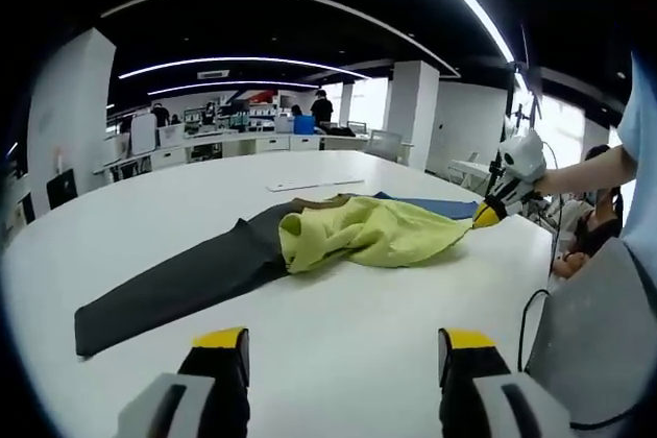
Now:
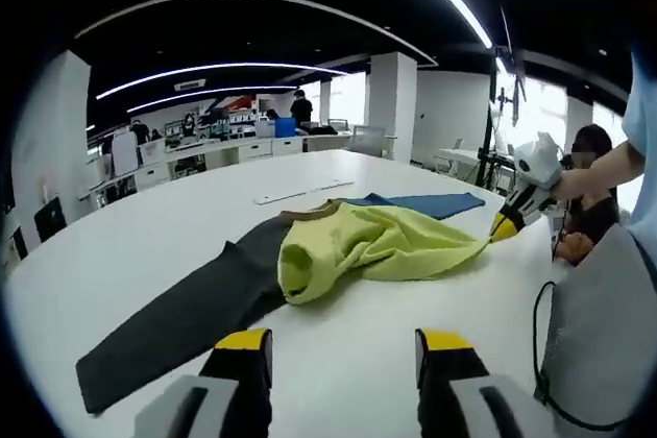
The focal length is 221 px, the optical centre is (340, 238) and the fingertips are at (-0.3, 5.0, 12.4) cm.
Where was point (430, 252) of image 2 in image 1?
[416, 241]
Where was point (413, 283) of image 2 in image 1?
[398, 269]
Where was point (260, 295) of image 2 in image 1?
[262, 265]
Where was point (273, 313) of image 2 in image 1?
[275, 281]
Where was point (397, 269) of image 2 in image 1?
[386, 256]
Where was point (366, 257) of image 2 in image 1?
[359, 240]
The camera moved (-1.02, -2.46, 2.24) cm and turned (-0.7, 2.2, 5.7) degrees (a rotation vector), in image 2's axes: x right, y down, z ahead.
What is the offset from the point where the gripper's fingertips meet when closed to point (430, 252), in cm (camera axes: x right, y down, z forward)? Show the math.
Same point in image 1: (416, 241)
Lens distortion: too large to triangulate
Estimated depth ~ 27.1 cm
Right of the camera ~ 11.7 cm
Down from the camera ~ 1.8 cm
Offset = (right, down, depth) - fingertips = (11.7, 1.8, 27.1) - (-0.3, 5.0, 12.4) = (12.0, -3.2, 14.7) cm
Is that point where the fingertips would close? no
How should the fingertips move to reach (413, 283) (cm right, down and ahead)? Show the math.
Same point in image 1: (398, 269)
Lens distortion: too large to triangulate
Estimated depth ~ 26.1 cm
Right of the camera ~ 9.1 cm
Down from the camera ~ 5.5 cm
Offset = (right, down, depth) - fingertips = (9.1, 5.5, 26.1) - (-0.3, 5.0, 12.4) = (9.4, 0.5, 13.7) cm
Is that point where the fingertips would close? no
